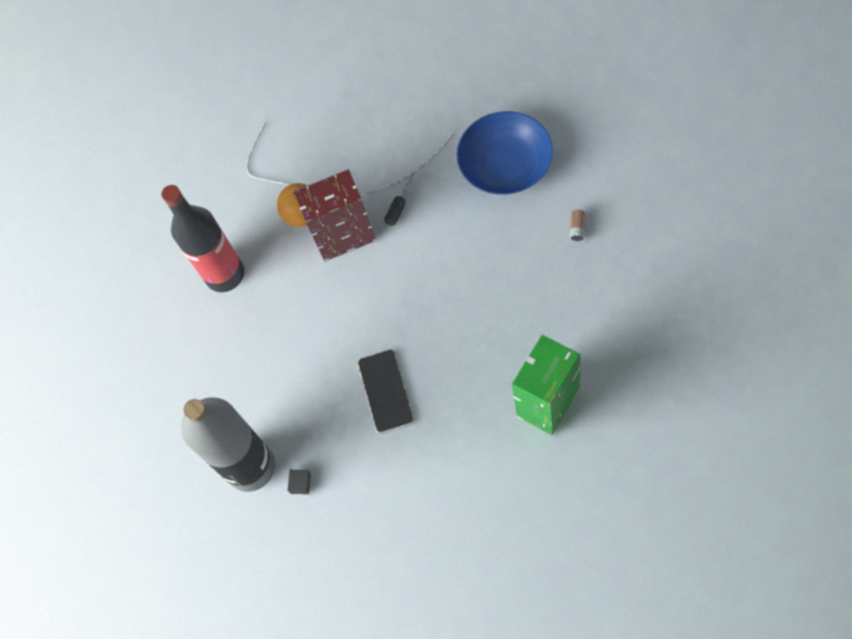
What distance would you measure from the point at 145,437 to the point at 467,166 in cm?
74.2

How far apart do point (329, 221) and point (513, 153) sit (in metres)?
0.38

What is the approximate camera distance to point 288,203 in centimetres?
204.8

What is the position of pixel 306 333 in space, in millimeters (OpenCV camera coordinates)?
(-209, 24, 2025)

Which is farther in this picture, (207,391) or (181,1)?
(181,1)

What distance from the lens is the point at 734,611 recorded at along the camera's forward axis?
69.26 inches

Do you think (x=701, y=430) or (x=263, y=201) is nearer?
(x=701, y=430)

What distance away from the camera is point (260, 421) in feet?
6.47

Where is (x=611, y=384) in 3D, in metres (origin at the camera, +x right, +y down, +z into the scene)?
(0.307, 0.108, 1.921)

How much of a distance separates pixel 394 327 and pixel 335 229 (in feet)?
0.65

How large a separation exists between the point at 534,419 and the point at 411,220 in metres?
0.45

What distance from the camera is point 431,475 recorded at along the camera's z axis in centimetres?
189.9

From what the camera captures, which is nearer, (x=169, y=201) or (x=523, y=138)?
(x=169, y=201)

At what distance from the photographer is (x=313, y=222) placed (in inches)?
76.42

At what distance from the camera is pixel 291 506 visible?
190.7 cm

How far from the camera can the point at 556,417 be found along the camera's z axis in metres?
1.86

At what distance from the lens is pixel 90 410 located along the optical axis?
201.8cm
